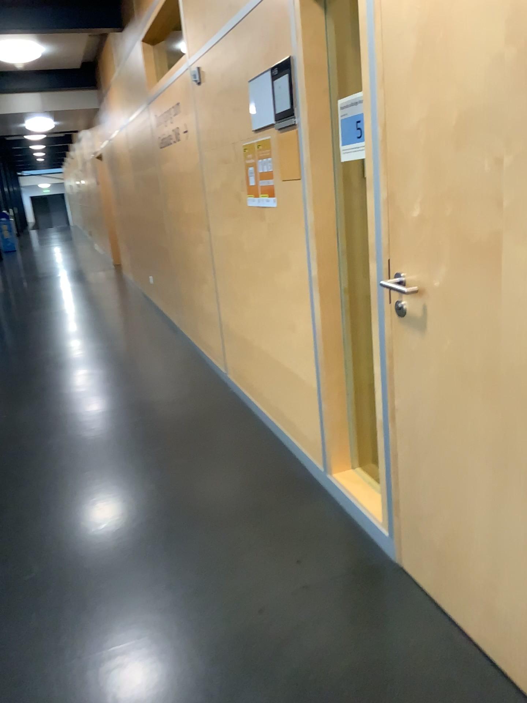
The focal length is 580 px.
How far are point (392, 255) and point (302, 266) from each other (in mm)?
707

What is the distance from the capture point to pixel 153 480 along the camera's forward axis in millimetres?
2854

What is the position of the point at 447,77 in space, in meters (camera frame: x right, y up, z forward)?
(0.44, 0.63, 1.38)

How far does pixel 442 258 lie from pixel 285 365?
1427 millimetres

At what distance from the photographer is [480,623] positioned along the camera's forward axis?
1655 millimetres

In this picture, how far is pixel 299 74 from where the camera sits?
2.16 m

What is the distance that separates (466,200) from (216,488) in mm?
1825

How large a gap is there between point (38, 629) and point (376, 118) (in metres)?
1.95

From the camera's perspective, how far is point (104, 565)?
2227 mm

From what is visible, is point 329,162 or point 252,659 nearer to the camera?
point 252,659

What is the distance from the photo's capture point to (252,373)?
3.43m

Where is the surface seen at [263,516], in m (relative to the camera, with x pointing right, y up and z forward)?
(0.01, -0.73, 2.47)

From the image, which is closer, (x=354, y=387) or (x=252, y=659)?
(x=252, y=659)

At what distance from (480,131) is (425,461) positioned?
0.97 metres

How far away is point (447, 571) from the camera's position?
177 centimetres

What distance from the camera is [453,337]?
60.6 inches

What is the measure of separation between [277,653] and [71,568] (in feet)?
3.01

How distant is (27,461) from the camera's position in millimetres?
3186

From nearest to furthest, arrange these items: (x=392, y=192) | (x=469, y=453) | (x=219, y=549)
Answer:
(x=469, y=453), (x=392, y=192), (x=219, y=549)

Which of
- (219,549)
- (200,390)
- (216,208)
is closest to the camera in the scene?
(219,549)

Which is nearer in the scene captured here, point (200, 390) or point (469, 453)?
point (469, 453)

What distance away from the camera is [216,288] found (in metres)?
3.83

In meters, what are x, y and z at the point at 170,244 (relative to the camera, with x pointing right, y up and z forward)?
(-0.78, 0.84, 4.95)
